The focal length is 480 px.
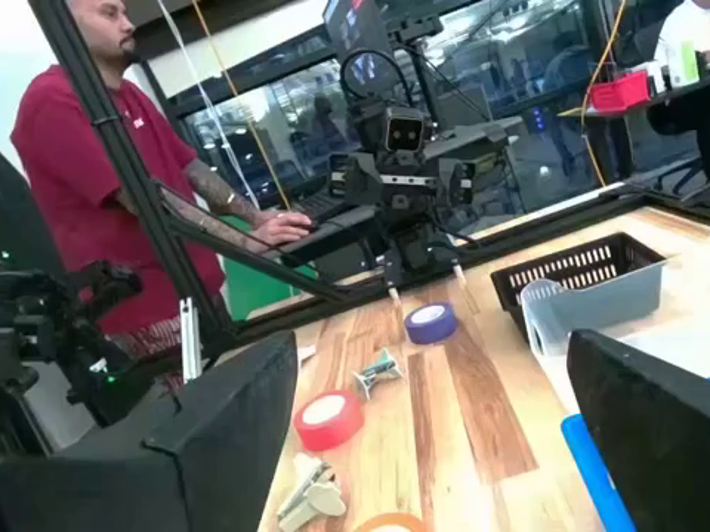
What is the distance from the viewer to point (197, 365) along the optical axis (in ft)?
2.460

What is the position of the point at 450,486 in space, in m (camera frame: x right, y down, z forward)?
(0.070, 0.161, 0.345)

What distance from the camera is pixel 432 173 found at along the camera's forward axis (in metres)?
0.585

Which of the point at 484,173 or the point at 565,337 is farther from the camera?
the point at 484,173

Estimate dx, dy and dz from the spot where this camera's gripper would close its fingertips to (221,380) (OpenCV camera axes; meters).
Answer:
(-0.042, 0.001, -0.027)

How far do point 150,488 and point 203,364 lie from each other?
78.3 cm

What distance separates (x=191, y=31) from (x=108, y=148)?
326.8cm

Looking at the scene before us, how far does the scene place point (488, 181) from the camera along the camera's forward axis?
2.102ft

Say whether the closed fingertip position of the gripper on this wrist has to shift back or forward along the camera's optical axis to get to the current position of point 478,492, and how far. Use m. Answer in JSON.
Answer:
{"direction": "forward", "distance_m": 0.221}

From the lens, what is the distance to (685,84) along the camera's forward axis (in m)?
2.040

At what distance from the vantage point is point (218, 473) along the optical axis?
2.78 inches

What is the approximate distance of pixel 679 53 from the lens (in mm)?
2056

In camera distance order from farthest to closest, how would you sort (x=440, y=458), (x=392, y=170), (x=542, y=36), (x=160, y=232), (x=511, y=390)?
(x=542, y=36)
(x=160, y=232)
(x=392, y=170)
(x=511, y=390)
(x=440, y=458)

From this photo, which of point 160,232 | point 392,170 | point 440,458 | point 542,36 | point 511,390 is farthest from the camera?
point 542,36

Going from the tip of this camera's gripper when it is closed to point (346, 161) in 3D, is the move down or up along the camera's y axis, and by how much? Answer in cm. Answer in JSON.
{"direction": "up", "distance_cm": 14.0}

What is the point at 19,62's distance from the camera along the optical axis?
2.151 m

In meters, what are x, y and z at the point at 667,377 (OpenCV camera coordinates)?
(0.052, 0.019, 0.076)

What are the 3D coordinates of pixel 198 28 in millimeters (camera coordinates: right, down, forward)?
(-1102, -1691, 3507)

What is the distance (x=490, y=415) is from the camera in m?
0.400

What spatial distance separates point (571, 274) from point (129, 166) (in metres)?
0.630

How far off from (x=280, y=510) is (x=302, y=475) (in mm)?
30

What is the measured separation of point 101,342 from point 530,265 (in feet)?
2.418

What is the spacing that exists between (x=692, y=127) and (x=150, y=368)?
3054mm

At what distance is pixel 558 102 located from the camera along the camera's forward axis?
3428 mm

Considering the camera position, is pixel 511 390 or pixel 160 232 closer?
pixel 511 390

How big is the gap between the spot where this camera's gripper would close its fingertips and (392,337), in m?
0.520

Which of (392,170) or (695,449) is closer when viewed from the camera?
(695,449)
